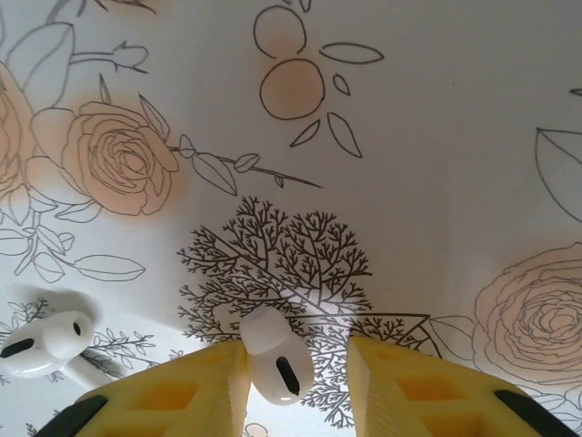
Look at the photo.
(1) depth from camera for the white earbud located at [273, 364]
[a] 8.1 centimeters
[b] 12.8 centimeters
Solution: a
(2) The white earbud located at [273, 364] to the spot at pixel [265, 175], how far?
[a] 4.3 centimeters
[b] 2.7 centimeters
Solution: a
(3) Estimate the camera's range to the spot at pixel [265, 175].
[a] 1.9 centimeters
[b] 3.8 centimeters
[c] 1.0 centimeters
[d] 7.6 centimeters
Solution: d
(4) dist the spot at pixel [73, 68] to the spot at pixel [178, 16]?
[a] 10.8 centimeters
[b] 5.3 centimeters
[c] 2.6 centimeters
[d] 1.3 centimeters
Solution: c
